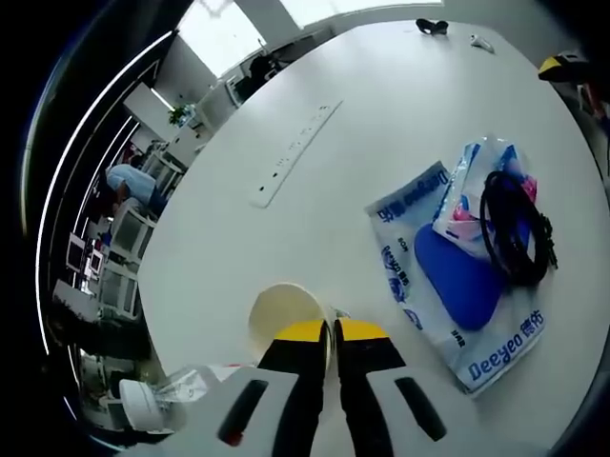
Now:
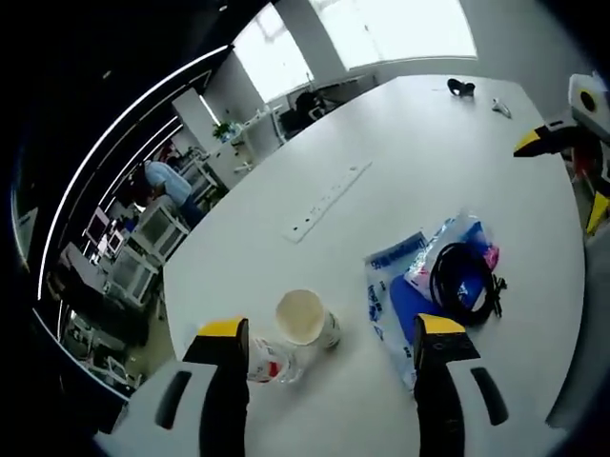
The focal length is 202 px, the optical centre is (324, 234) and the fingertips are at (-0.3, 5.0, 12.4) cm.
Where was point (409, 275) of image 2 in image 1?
[440, 224]
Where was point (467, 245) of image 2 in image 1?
[507, 175]
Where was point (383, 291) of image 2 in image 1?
[405, 253]
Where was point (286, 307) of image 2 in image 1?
[261, 311]
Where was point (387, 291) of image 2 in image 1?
[411, 252]
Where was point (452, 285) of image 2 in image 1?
[505, 230]
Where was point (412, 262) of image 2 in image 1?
[441, 204]
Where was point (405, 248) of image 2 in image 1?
[426, 186]
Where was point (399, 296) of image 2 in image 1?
[432, 257]
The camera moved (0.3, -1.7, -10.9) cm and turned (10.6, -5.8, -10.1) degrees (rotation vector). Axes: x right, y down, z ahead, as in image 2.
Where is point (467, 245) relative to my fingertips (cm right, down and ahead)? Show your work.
Match in image 1: (507, 175)
Lens distortion: too large to triangulate
Depth by eye ≈ 22.6 cm
Right of the camera ≈ 19.6 cm
Down from the camera ≈ 1.5 cm
Offset = (right, down, depth) − fingertips = (19.6, 1.5, 22.6) − (-0.3, 5.0, 12.4) = (19.9, -3.5, 10.2) cm
Between the fingers? no
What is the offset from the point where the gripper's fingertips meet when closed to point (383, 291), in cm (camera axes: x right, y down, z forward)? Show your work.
Match in image 1: (405, 253)
Lens distortion: small
With the camera's turn undone = (405, 253) rotated by (-10.6, 5.8, 10.1) degrees = (425, 311)
Shift in x = 425 − 383 = 42 px
Pixels from centre = 425 − 324 = 101 px
Depth = (focal length × move right − pixels from centre × move ahead) ÷ shift = (202 × 0.3 − 101 × (-10.9)) ÷ 42 = (60.6 − (-1100.9)) ÷ 42 = 1161.5 ÷ 42 = 27.7 cm
Right of the camera ≈ 8.6 cm
Down from the camera ≈ 8.3 cm
Offset = (right, down, depth) − fingertips = (8.6, 8.3, 27.7) − (-0.3, 5.0, 12.4) = (8.9, 3.3, 15.3) cm
Between the fingers? no
